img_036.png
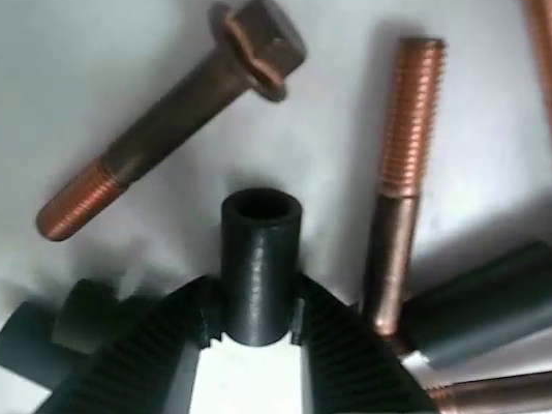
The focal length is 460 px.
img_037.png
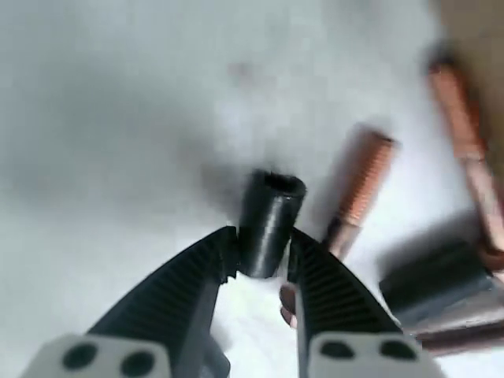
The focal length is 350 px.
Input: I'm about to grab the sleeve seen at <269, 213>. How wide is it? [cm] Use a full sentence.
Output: The real width of the sleeve seen at <269, 213> is roughly 1.8 cm.
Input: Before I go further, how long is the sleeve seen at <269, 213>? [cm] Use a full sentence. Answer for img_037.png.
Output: The estimated length of the sleeve seen at <269, 213> is 3.8 cm.
